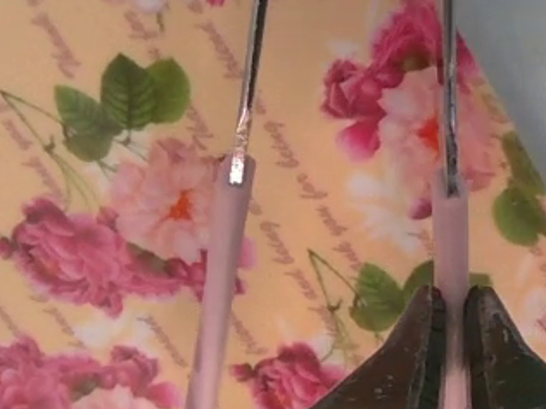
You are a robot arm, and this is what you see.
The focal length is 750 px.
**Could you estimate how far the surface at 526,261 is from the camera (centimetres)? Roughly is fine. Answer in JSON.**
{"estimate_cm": 18}

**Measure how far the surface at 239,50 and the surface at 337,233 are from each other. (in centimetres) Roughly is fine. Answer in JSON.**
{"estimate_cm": 5}

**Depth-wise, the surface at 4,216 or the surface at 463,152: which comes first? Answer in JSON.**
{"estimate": "surface at 463,152"}

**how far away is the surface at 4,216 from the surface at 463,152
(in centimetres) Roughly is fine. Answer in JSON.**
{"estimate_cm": 12}

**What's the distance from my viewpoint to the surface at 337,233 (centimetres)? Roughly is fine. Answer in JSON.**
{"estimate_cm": 19}

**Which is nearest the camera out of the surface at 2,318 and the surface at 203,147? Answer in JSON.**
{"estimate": "surface at 203,147"}

